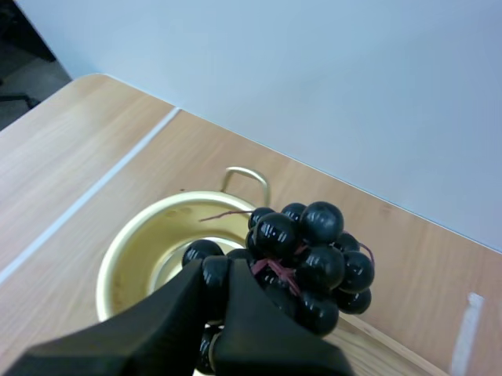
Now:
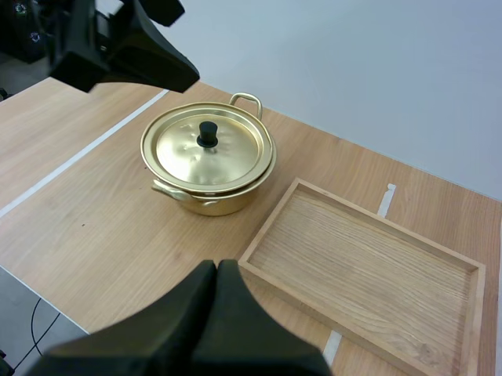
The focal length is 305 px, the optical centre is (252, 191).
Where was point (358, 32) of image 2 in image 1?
[431, 70]
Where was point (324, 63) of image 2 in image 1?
[368, 111]
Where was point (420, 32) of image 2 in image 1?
out of view
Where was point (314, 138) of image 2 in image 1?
[353, 206]
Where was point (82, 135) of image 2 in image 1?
[41, 213]
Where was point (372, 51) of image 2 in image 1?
[458, 101]
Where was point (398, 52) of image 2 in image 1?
out of view
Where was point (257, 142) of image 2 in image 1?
hidden
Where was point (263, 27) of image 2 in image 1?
[269, 55]
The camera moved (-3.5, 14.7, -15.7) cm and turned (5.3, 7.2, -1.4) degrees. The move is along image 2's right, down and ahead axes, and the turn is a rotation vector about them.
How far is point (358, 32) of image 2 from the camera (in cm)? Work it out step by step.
In image 1: (431, 70)
Lens distortion: small
Corrected for the turn = (431, 70) rotated by (-5.3, -7.2, 1.4) degrees = (381, 111)
Disparity in y = 111 - 32 = 79 px
Pixels from centre = 111 - 191 = -80 px
Depth = (focal length · move down - pixels from centre · move ahead) / disparity = (305 · 14.7 - (-80) · (-15.7)) / 79 = (4483.5 - 1256) / 79 = 3227.5 / 79 = 40.9 cm
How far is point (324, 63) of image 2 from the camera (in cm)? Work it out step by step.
In image 1: (368, 111)
Lens distortion: small
Corrected for the turn = (368, 111) rotated by (-5.3, -7.2, 1.4) degrees = (326, 145)
Disparity in y = 145 - 63 = 82 px
Pixels from centre = 145 - 191 = -46 px
Depth = (focal length · move down - pixels from centre · move ahead) / disparity = (305 · 14.7 - (-46) · (-15.7)) / 82 = (4483.5 - 722.2) / 82 = 3761.3 / 82 = 45.9 cm
